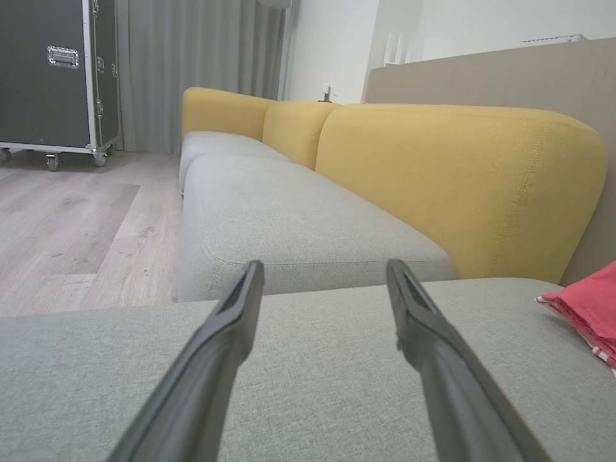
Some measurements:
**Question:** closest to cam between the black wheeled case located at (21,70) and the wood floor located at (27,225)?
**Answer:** Measured from the camera, the closer of the black wheeled case located at (21,70) and the wood floor located at (27,225) is the wood floor.

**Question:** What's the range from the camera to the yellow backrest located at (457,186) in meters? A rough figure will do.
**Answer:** The yellow backrest located at (457,186) appears at a camera distance of 0.8 metres.

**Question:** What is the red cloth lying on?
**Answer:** The grey seat cushion.

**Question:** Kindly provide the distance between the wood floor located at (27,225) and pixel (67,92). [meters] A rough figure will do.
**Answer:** Measured point to point, the wood floor located at (27,225) and pixel (67,92) are 1.1 metres apart.

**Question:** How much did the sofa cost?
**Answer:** I can't tell the sofa's price from the photo.

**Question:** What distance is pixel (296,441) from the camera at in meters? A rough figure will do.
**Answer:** From the lens, pixel (296,441) is about 0.2 metres away.

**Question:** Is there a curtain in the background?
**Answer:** Yes, a grey curtain hangs in the background.

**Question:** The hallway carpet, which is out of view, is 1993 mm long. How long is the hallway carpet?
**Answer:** The hallway carpet is 1993 mm long.

